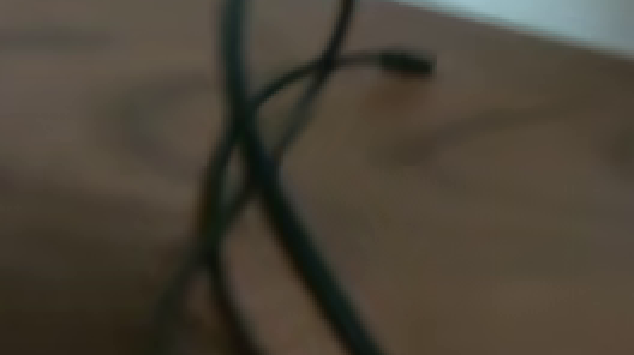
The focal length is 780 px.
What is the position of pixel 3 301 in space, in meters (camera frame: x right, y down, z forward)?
(-0.079, 0.031, 0.216)

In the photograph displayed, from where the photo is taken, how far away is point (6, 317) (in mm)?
213

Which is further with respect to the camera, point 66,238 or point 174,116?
point 174,116

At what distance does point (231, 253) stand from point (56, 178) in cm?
5.6

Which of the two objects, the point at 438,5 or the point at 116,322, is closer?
the point at 116,322

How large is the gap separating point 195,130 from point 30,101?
5.3cm

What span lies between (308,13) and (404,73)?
0.052 meters

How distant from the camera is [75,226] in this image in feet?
0.784

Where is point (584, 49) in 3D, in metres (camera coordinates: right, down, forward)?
(0.156, -0.075, 0.435)

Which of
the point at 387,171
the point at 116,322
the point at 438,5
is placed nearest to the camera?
the point at 116,322

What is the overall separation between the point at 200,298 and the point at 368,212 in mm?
79

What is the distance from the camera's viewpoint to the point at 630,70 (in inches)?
18.03

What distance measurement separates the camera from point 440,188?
0.321 m

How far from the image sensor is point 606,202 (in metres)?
0.368

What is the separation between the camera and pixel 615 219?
363 millimetres

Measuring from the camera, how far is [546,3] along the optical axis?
0.397m

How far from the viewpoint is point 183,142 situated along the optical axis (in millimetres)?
278

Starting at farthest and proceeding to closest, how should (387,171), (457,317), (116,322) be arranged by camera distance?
(387,171)
(457,317)
(116,322)

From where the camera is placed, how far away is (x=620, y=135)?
1.374 feet

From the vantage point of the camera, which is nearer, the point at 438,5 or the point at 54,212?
the point at 54,212

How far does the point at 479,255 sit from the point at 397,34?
0.130 meters

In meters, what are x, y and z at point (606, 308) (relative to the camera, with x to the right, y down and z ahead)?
(0.121, 0.055, 0.315)

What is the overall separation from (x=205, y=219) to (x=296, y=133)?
0.062 meters
